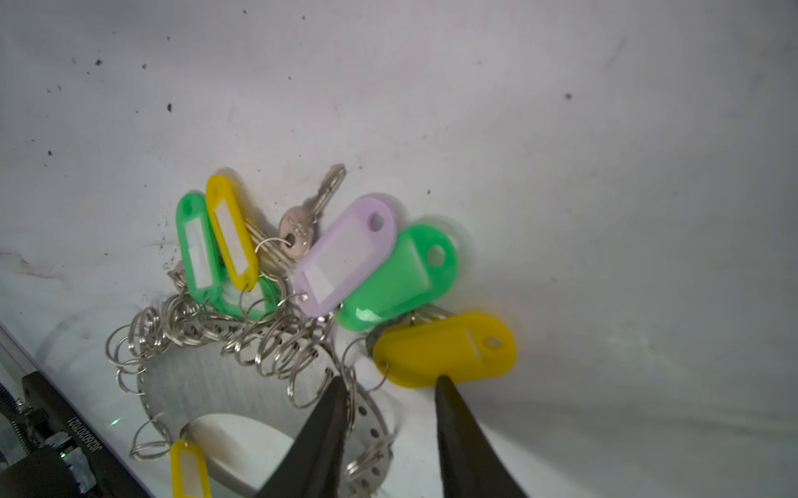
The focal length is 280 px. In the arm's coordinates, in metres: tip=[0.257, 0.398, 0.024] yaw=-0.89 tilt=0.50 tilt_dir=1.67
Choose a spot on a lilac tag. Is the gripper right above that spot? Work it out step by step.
Lilac tag: pixel (345, 255)
Where the gripper would land: (394, 379)
Offset right in the image ≈ -0.017 m
Offset up in the image ≈ 0.043 m
Image right, in the arm's axes = (cos(yaw), sin(yaw)) = (cos(-0.89), sin(-0.89)) = (0.629, -0.777)
Image up, in the arm's axes = (-sin(yaw), cos(yaw)) = (0.777, 0.629)
Move = offset right · image right + offset up · image up = -0.017 · (0.629, -0.777) + 0.043 · (0.777, 0.629) = (0.023, 0.040) m
Target = tip + move = (0.257, 0.398) + (0.023, 0.040) = (0.280, 0.438) m
Distance to move = √(0.023² + 0.040²) = 0.046 m
Lined up (within 0.02 m)? 0.046 ≥ 0.02, so no
